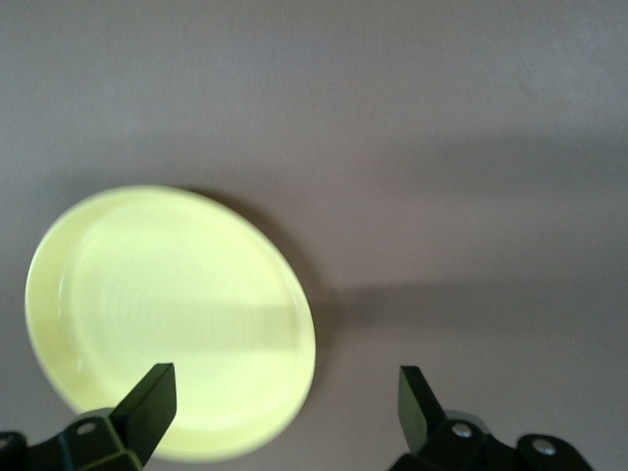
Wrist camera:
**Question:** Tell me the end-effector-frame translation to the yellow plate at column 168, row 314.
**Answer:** Left 0.083 meters, up 0.001 meters and forward 0.079 meters

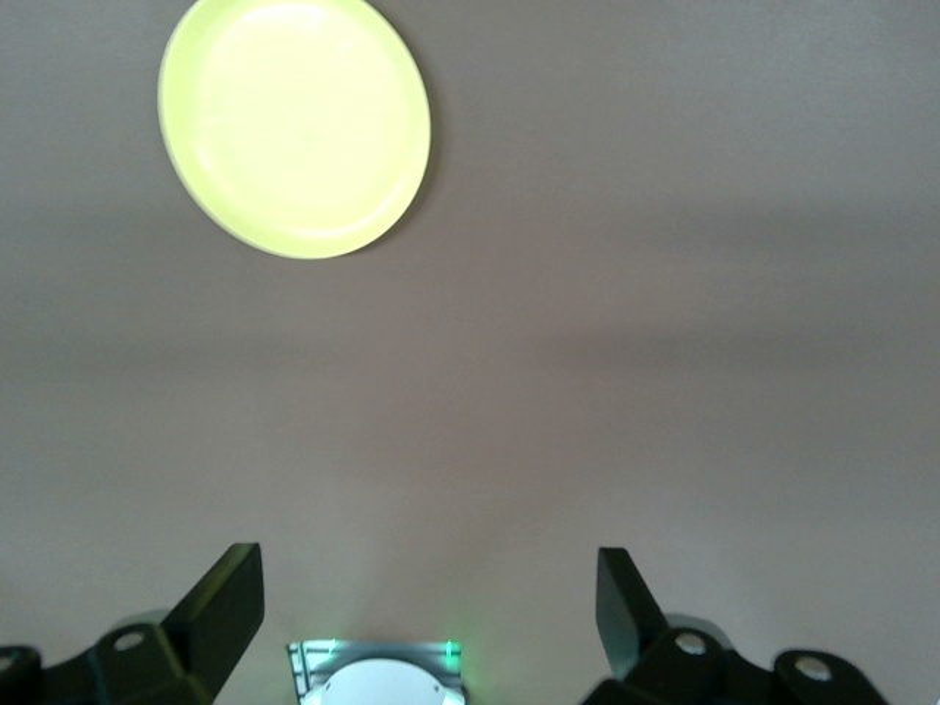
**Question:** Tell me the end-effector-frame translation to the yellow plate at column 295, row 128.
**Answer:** Left 0.115 meters, up 0.193 meters and forward 0.268 meters

